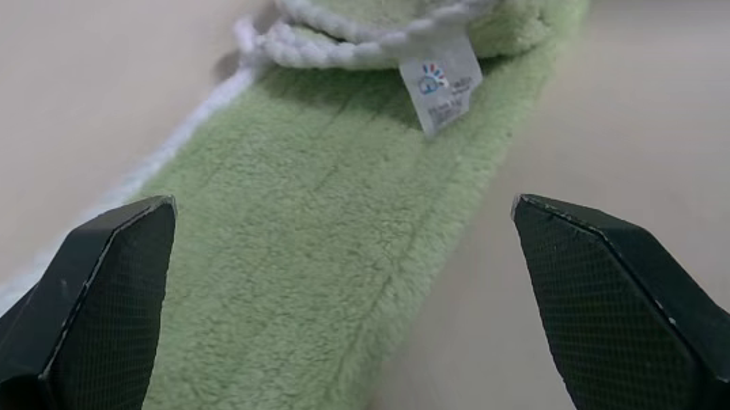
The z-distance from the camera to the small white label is 0.18m.
